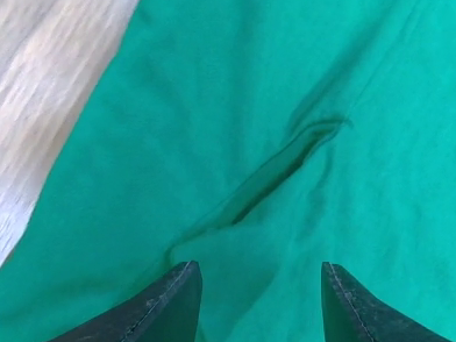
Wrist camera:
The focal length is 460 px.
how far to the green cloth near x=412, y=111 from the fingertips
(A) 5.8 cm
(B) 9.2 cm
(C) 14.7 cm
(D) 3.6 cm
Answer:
B
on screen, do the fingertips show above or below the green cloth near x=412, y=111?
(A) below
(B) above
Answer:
A
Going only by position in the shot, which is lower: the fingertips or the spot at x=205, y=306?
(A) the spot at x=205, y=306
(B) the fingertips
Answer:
A
